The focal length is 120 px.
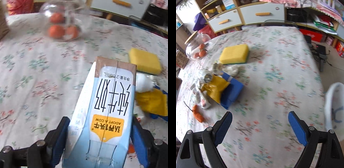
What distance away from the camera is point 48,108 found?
0.207 meters

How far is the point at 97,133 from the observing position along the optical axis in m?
0.091

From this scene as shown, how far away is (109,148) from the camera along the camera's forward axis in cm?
8.5

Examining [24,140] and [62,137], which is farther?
[24,140]

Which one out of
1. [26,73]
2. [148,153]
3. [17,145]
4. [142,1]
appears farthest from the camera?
[142,1]

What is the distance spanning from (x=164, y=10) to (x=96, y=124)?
0.929 meters

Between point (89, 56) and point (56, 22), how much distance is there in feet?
0.368

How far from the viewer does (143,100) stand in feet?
0.712

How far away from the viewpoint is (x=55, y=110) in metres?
0.207

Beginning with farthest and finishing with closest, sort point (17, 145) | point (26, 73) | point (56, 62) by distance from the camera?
point (56, 62)
point (26, 73)
point (17, 145)

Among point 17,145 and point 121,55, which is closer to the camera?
point 17,145

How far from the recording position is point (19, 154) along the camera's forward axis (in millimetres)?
66

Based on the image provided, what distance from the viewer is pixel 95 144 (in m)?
0.087

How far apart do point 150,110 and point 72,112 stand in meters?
0.149

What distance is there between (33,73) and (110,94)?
0.191 metres

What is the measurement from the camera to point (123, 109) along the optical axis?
97 mm

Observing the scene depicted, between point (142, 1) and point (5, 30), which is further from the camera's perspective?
point (142, 1)

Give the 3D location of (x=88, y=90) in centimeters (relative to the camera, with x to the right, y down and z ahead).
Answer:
(0.4, 0.6, 10.7)

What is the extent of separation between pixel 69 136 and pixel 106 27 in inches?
14.27

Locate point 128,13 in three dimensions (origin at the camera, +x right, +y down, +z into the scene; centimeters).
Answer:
(28.6, -48.7, 68.4)

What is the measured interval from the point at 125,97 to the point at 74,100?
0.134 meters

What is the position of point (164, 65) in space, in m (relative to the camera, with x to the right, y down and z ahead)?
(0.258, -0.062, 0.325)

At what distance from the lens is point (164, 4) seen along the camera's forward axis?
0.556 meters
